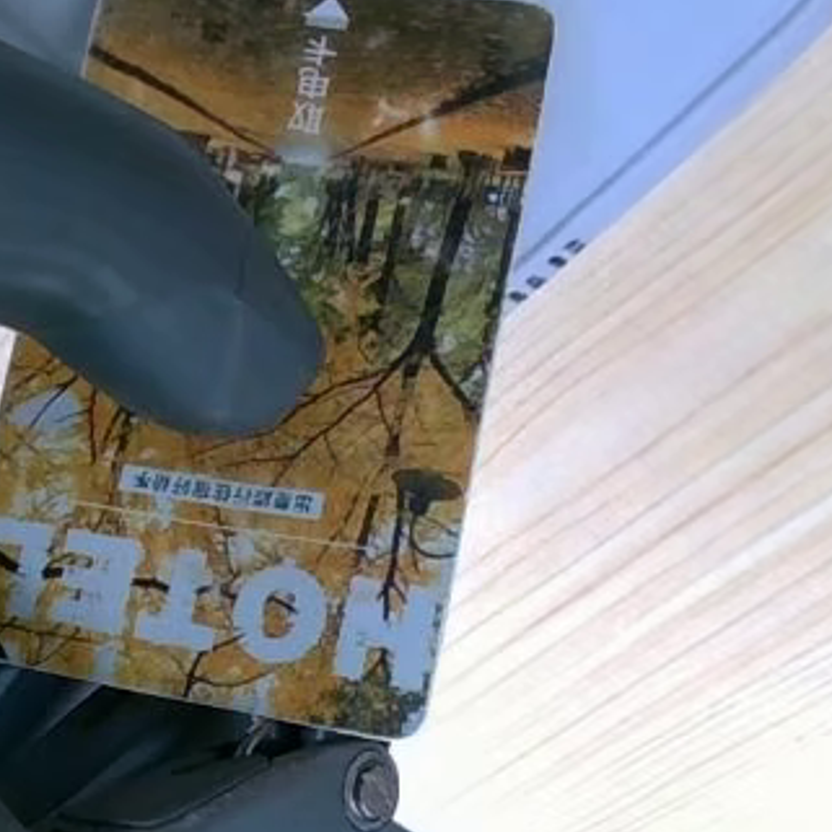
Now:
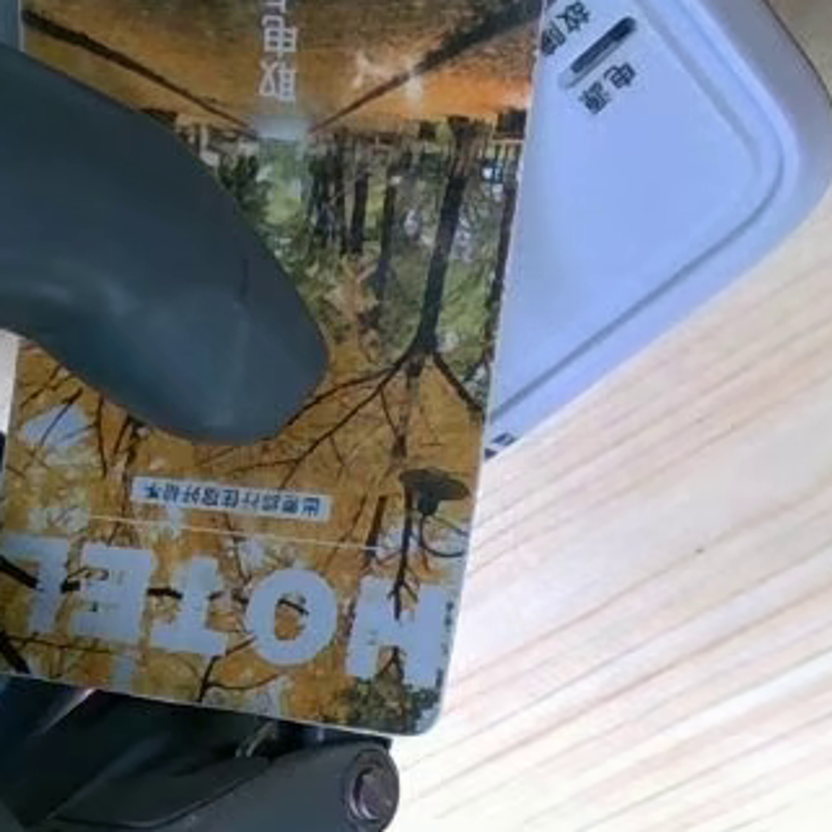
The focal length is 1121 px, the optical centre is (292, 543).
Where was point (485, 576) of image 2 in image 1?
[548, 417]
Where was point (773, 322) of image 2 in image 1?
[813, 130]
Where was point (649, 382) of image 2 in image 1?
[697, 201]
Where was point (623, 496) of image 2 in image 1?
[676, 321]
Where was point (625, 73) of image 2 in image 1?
out of view
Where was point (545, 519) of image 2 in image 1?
[603, 352]
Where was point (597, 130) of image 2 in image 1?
out of view
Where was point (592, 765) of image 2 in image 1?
[654, 606]
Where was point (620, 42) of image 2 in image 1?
out of view
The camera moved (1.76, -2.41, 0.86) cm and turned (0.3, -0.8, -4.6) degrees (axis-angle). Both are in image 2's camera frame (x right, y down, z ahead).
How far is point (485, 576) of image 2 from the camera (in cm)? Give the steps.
Match in image 1: (548, 417)
Lens distortion: small
With the camera's turn undone = (548, 417) rotated by (-0.3, 0.8, 4.6) degrees = (573, 444)
Shift in y = 444 − 576 = -132 px
Pixels from centre = 444 − 543 = -99 px
Depth = (focal length × move down − pixels from centre × move ahead) / shift = (1121 × (-2.41) − (-99) × 0.86) / (-132) = (-2701.61 − (-85.14)) / (-132) = -2616.47 / (-132) = 19.8 cm
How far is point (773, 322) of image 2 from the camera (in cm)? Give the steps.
Match in image 1: (813, 130)
Lens distortion: small
With the camera's turn undone = (813, 130) rotated by (-0.3, 0.8, 4.6) degrees = (863, 178)
Shift in y = 178 − 322 = -144 px
Pixels from centre = 178 − 543 = -365 px
Depth = (focal length × move down − pixels from centre × move ahead) / shift = (1121 × (-2.41) − (-365) × 0.86) / (-144) = (-2701.61 − (-313.9)) / (-144) = -2387.71 / (-144) = 16.6 cm
